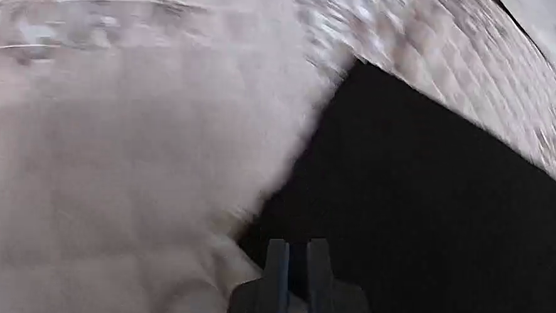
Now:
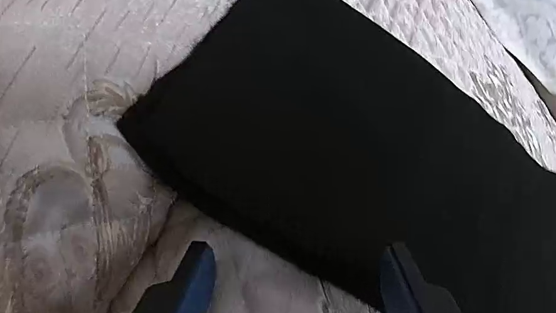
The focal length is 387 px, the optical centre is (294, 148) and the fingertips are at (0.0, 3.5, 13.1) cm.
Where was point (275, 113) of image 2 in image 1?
[364, 217]
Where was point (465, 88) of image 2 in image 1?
[531, 152]
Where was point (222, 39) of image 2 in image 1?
[314, 153]
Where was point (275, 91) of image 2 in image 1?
[363, 197]
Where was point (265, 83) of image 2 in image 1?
[354, 191]
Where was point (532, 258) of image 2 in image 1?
out of view
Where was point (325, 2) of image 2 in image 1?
[400, 97]
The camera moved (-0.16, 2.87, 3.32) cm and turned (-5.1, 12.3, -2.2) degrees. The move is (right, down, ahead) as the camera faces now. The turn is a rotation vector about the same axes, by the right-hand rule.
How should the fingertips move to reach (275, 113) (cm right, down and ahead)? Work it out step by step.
Match in image 1: (364, 217)
Lens distortion: small
With the camera's turn undone = (364, 217) rotated by (5.1, -12.3, 2.2) degrees = (278, 182)
Shift in y = 182 − 113 = 69 px
Pixels from centre = 182 − 148 = 34 px
Depth = (focal length × move down − pixels from centre × move ahead) / shift = (387 × 2.87 − 34 × 3.32) / 69 = (1110.69 − 112.88) / 69 = 997.81 / 69 = 14.5 cm
Right of the camera = (x − centre x) × depth / focal length = (275 − 294) × 14.5 / 387 = -0.7 cm
Down from the camera = (y − centre y) × depth / focal length = (113 − 148) × 14.5 / 387 = -1.3 cm
Offset = (right, down, depth) − fingertips = (-0.7, -1.3, 14.5) − (0.0, 3.5, 13.1) = (-0.7, -4.8, 1.4) cm
Between the fingers? no
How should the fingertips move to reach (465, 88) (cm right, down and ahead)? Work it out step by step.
Match in image 1: (531, 152)
Lens distortion: too large to triangulate
Depth ≈ 30.0 cm
Right of the camera ≈ 14.3 cm
Down from the camera ≈ -5.0 cm
Offset = (right, down, depth) − fingertips = (14.3, -5.0, 30.0) − (0.0, 3.5, 13.1) = (14.3, -8.5, 16.9) cm
Between the fingers? no
